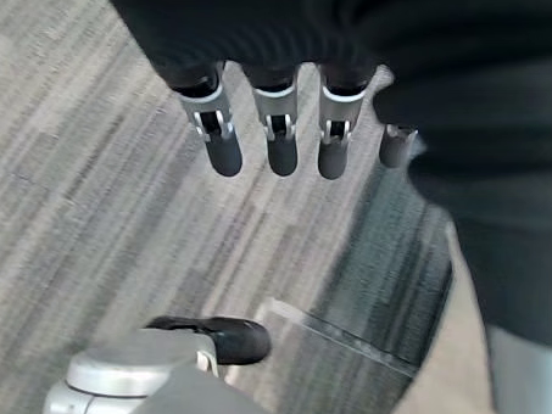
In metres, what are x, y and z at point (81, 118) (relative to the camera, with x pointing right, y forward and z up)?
(-0.285, 0.566, 0.130)

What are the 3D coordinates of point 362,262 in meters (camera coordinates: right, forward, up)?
(0.148, 0.618, -0.094)

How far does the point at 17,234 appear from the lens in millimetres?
527

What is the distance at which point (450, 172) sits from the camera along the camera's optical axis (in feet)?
0.198

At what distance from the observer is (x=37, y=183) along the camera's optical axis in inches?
21.31

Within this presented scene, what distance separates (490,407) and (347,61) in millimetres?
406

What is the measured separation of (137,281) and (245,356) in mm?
189

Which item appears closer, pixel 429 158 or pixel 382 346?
pixel 429 158

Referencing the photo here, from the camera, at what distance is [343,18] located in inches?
2.51

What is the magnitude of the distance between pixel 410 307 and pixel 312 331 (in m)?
0.176

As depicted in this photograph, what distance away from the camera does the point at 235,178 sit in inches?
23.55

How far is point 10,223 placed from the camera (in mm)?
527

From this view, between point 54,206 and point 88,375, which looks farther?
point 54,206

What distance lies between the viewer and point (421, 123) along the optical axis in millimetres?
61

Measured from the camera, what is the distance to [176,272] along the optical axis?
1.834 ft

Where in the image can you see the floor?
(14, 169)

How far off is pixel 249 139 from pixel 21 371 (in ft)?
1.458

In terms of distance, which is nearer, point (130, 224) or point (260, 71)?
point (260, 71)
